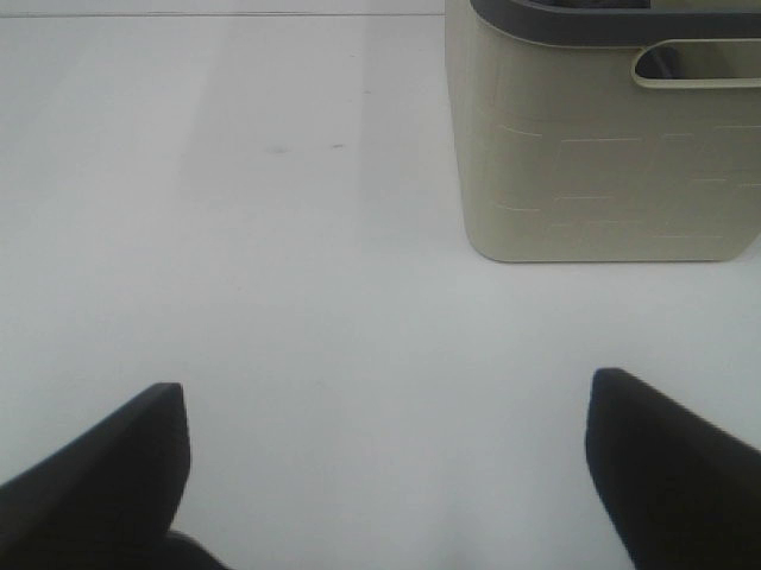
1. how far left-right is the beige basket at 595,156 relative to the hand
0.132 metres right.
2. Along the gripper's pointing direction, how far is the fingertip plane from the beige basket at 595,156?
0.249 metres.
